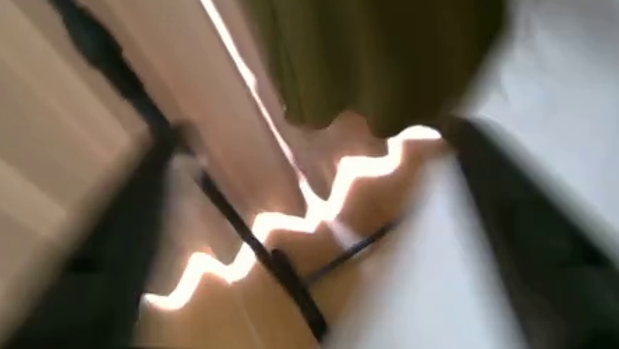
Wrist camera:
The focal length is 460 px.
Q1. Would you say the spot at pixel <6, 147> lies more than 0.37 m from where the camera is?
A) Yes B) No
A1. A

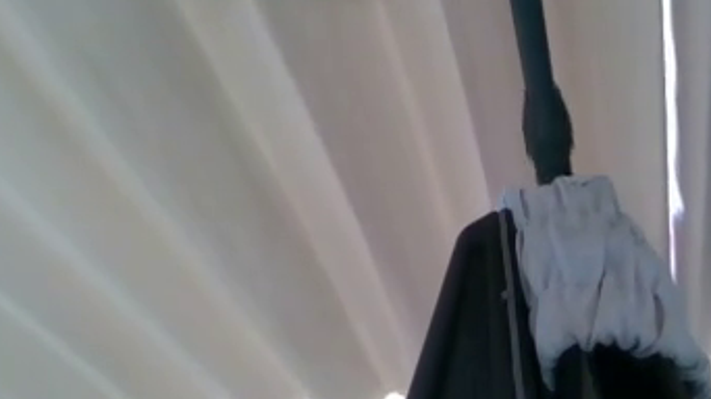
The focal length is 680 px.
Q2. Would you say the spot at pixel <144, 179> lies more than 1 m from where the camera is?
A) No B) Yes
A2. A

